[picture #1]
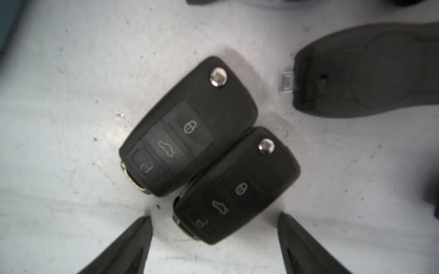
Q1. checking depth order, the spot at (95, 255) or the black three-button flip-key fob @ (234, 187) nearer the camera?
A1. The black three-button flip-key fob @ (234, 187)

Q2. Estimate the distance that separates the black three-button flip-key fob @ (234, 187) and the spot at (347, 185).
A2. 72 mm

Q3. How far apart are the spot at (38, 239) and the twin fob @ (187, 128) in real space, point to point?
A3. 123 mm

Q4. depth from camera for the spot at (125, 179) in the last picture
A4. 87 mm

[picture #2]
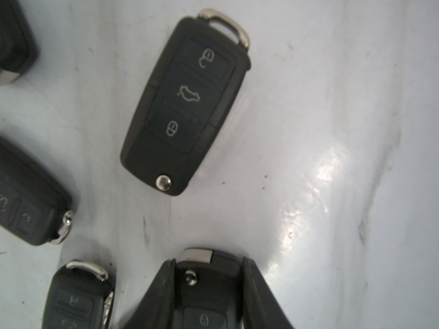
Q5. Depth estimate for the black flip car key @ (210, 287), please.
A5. 78 mm

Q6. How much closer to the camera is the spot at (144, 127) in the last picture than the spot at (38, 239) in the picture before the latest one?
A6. 24 mm

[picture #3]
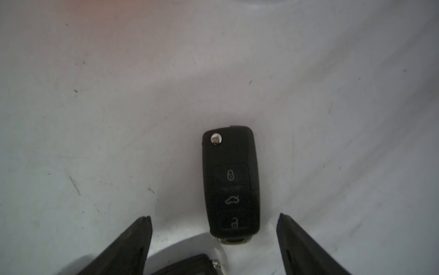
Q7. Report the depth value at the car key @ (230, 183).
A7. 90 mm

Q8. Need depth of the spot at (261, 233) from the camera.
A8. 108 mm

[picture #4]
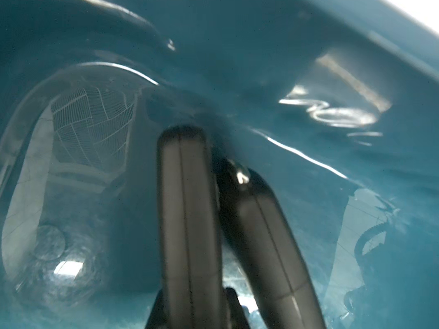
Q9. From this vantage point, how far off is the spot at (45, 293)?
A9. 96 mm

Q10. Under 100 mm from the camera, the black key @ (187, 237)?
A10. Yep

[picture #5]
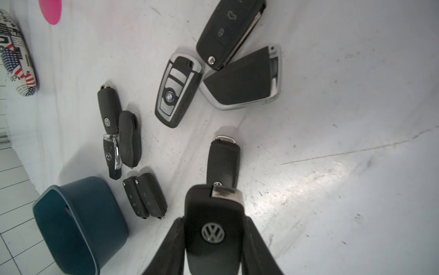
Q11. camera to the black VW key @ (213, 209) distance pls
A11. 80 mm

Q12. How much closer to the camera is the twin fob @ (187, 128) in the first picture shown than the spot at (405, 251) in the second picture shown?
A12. 24 mm

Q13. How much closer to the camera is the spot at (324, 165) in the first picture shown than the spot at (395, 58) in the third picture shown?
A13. 24 mm

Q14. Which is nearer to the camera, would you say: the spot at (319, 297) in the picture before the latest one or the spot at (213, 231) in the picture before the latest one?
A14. The spot at (213, 231) in the picture before the latest one

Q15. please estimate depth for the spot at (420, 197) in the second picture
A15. 83 mm

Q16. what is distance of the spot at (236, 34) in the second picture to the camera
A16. 76 mm

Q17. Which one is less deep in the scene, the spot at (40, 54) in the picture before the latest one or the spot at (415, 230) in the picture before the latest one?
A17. The spot at (40, 54) in the picture before the latest one

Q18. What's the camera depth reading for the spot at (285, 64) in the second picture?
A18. 77 mm

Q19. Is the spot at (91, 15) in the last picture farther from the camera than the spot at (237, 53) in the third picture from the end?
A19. Yep

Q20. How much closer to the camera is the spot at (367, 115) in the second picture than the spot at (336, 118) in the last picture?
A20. 42 mm

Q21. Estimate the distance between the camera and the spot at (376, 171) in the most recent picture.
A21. 117 mm

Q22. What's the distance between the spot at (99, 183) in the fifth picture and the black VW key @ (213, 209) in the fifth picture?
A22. 309 mm

